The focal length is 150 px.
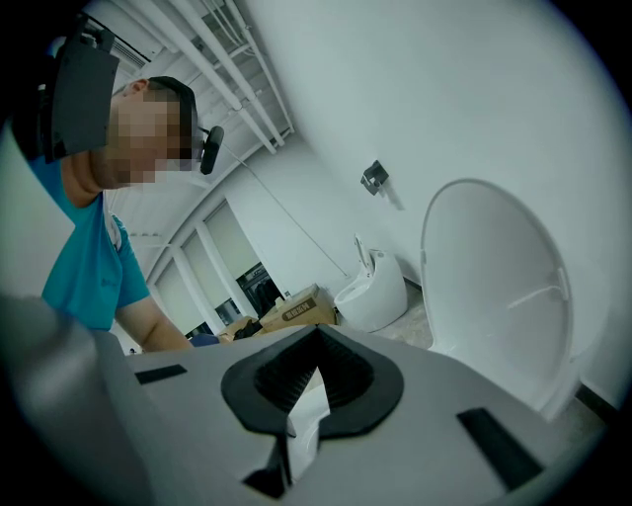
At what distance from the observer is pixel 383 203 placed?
1.048 meters

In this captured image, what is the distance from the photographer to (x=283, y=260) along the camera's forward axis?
6.892ft

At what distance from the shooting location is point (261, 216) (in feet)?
6.936

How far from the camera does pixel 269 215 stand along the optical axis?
2.098 m

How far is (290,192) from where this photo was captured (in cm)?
203.6

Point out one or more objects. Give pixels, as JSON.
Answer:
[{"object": "lid", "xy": [494, 287]}]

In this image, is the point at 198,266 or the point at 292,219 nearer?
the point at 292,219

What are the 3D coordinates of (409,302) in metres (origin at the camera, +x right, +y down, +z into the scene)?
(0.848, 0.479, 1.227)

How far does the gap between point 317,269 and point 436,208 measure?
186.8cm

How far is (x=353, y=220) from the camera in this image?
194.6cm

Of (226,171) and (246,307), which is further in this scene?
(246,307)

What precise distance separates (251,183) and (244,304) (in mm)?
2007

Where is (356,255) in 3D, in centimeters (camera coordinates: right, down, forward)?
(52.1, 5.4, 196.7)

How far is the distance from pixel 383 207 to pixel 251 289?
240.0 centimetres

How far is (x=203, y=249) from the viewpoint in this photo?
248.5cm

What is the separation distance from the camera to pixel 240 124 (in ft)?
5.036

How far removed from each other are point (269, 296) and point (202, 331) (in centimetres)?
217.9

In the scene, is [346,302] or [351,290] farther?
[351,290]
